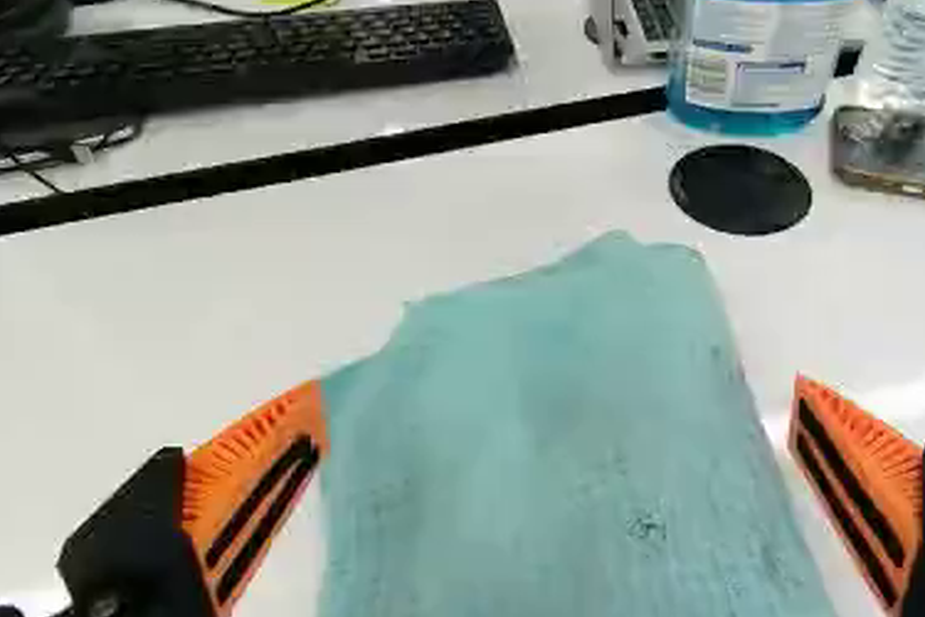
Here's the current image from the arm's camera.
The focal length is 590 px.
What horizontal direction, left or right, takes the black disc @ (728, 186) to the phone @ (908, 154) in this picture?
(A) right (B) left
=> A
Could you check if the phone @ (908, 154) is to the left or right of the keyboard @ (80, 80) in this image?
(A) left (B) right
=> B
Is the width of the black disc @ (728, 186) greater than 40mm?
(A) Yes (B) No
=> A
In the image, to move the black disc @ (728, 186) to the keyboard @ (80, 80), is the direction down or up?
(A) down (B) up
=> B
